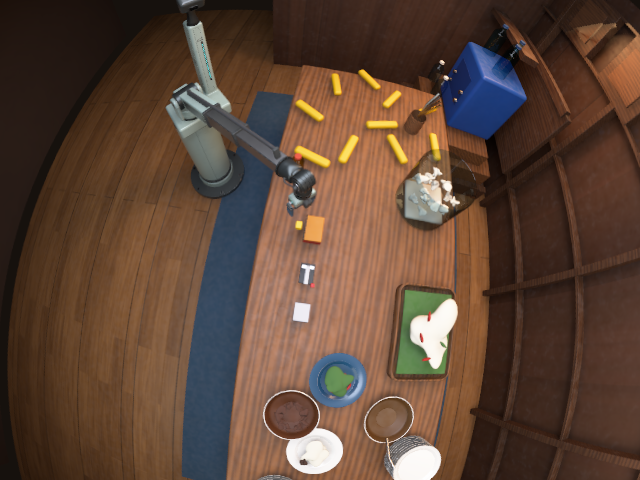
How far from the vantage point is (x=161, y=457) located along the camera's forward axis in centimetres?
152.2

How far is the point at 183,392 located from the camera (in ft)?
5.679

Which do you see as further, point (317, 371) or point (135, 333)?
point (135, 333)

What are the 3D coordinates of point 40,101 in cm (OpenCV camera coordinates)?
(-327.3, -162.2, 173.9)

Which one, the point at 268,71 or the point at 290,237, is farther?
the point at 268,71

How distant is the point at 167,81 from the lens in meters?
2.516

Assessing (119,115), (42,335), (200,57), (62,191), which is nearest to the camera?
(200,57)

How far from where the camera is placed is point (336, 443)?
110.6cm

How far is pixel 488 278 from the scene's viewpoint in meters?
2.260

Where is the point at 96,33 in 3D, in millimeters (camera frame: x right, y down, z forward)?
(-3101, -2865, 2155)

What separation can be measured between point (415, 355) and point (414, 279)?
399mm

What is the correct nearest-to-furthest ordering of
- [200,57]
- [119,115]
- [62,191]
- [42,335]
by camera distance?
1. [200,57]
2. [42,335]
3. [62,191]
4. [119,115]

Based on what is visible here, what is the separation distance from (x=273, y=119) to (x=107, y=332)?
2.459 meters

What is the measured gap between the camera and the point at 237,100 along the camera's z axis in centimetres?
250.1

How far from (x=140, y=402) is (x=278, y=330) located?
1.591 m

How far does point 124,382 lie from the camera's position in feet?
5.475

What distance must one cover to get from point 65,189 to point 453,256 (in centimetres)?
358.5

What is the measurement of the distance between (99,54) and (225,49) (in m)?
2.025

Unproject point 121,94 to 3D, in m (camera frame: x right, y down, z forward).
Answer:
(-2.405, -1.763, 2.422)

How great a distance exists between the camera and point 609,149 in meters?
0.990

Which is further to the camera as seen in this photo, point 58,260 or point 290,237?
point 58,260

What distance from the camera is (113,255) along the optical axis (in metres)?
1.945

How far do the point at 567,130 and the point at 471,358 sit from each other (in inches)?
80.56
